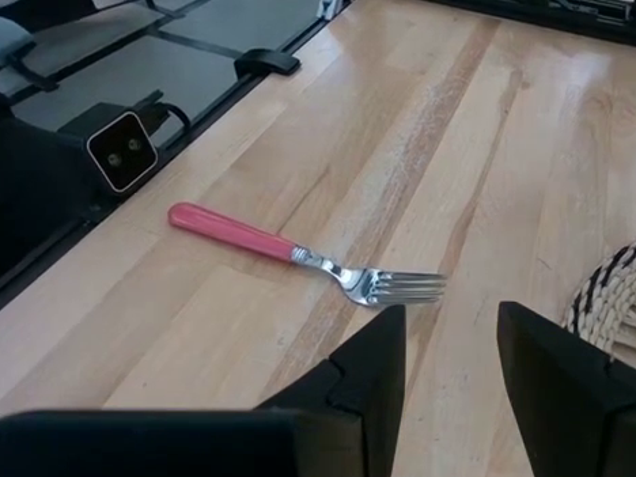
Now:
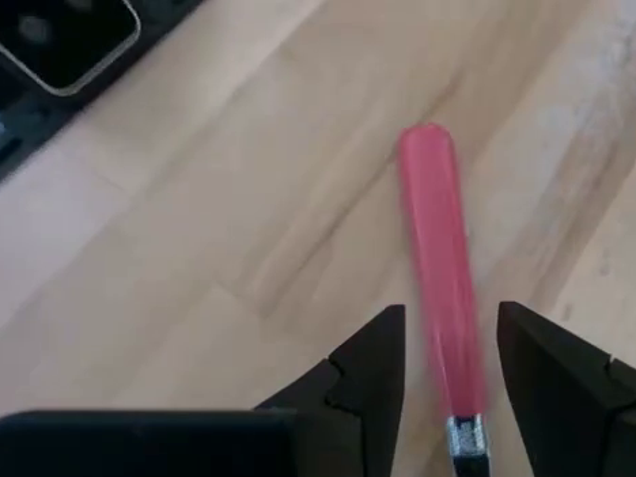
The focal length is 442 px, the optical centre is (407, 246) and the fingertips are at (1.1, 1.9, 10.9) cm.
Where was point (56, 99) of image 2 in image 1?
[115, 195]
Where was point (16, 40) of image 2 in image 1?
[106, 165]
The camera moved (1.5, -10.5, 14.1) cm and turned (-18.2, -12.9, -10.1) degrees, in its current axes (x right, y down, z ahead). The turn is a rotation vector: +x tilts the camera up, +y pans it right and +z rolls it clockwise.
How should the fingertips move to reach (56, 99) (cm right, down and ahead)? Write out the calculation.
In image 1: (115, 195)
Lens distortion: small
Without the rotation = (115, 195) rotated by (18.2, 12.9, 10.1) degrees = (245, 14)
Shift in x = 245 − 56 = 189 px
Pixels from centre = 245 − 407 = -162 px
Depth = (focal length × move right − pixels from centre × move ahead) ÷ shift = (442 × 1.5 − (-162) × 14.1) ÷ 189 = (663 − (-2284.2)) ÷ 189 = 2947.2 ÷ 189 = 15.6 cm
Right of the camera ≈ -12.6 cm
Down from the camera ≈ -5.3 cm
Offset = (right, down, depth) − fingertips = (-12.6, -5.3, 15.6) − (1.1, 1.9, 10.9) = (-13.7, -7.2, 4.7) cm
Would closing now pinch that exact spot? no
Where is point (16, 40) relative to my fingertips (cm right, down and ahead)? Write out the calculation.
In image 1: (106, 165)
Lens distortion: small
Without the rotation = (106, 165) rotated by (18.2, 12.9, 10.1) degrees = (237, -21)
Shift in x = 237 − 16 = 221 px
Pixels from centre = 237 − 407 = -170 px
Depth = (focal length × move right − pixels from centre × move ahead) ÷ shift = (442 × 1.5 − (-170) × 14.1) ÷ 221 = (663 − (-2397)) ÷ 221 = 3060 ÷ 221 = 13.8 cm
Right of the camera = (x − centre x) × depth ÷ focal length = (16 − 407) × 13.8 ÷ 442 = -12.2 cm
Down from the camera = (y − centre y) × depth ÷ focal length = (40 − 246) × 13.8 ÷ 442 = -6.4 cm
Offset = (right, down, depth) − fingertips = (-12.2, -6.4, 13.8) − (1.1, 1.9, 10.9) = (-13.3, -8.3, 2.9) cm
Would closing now pinch that exact spot? no
